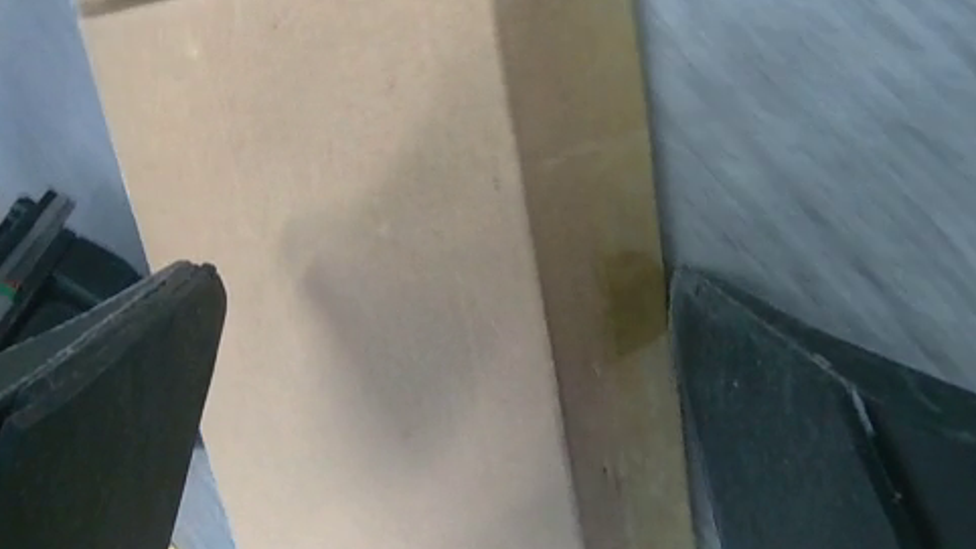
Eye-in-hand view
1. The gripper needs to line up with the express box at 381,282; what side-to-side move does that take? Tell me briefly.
Maybe 0.012 m to the left.
